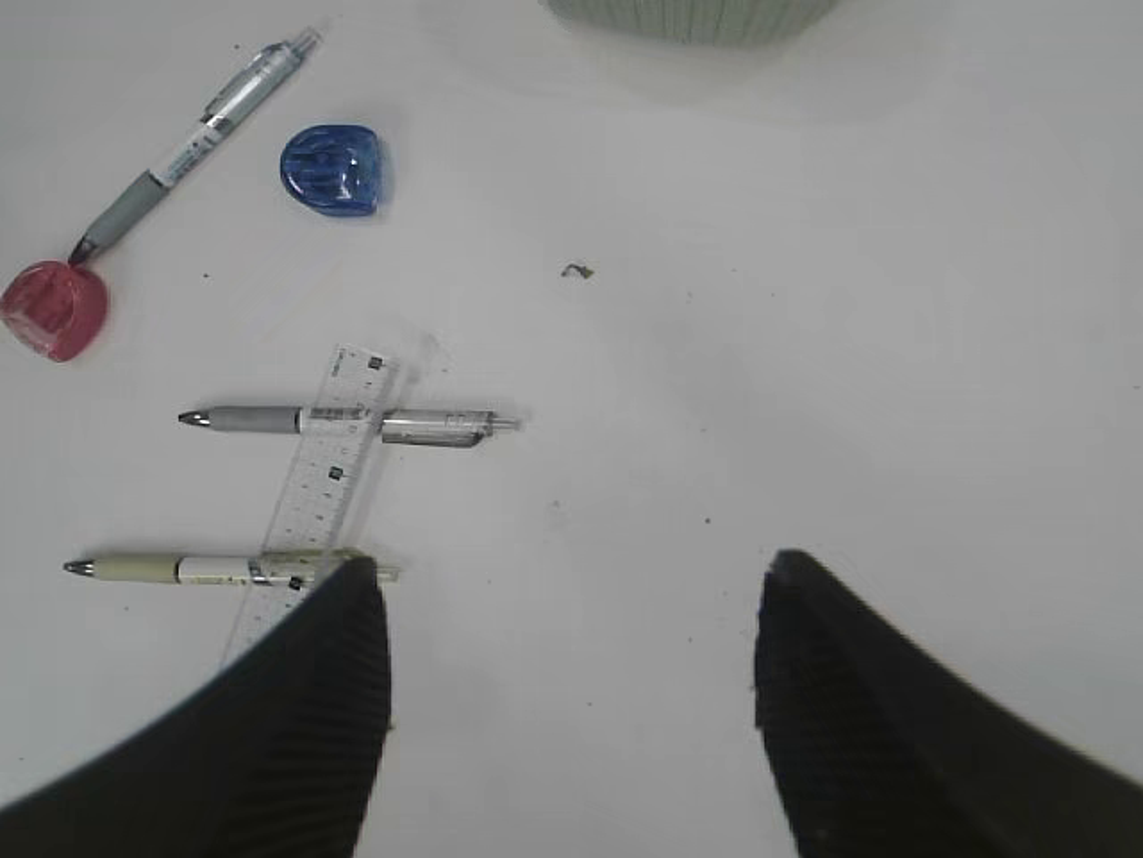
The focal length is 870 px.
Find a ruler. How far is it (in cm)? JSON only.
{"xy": [327, 465], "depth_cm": 37.7}
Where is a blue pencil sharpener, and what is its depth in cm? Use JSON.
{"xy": [331, 165], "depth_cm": 37.5}
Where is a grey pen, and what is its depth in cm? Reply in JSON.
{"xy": [275, 61], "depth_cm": 38.8}
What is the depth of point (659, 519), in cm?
37.5
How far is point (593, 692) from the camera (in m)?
0.376
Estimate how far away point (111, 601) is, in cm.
39.9
